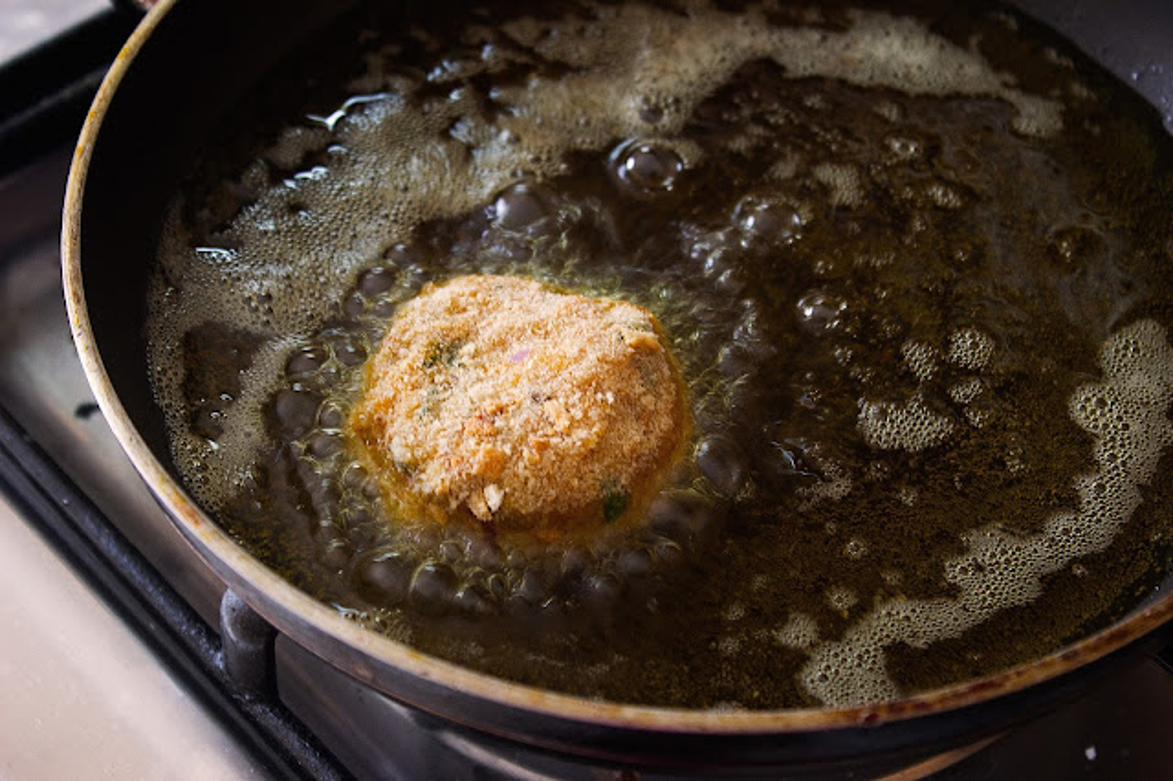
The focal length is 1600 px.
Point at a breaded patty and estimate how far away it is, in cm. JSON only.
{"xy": [519, 407], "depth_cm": 33.3}
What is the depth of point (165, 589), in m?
0.351
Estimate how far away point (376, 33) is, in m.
0.427
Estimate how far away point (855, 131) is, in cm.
41.4
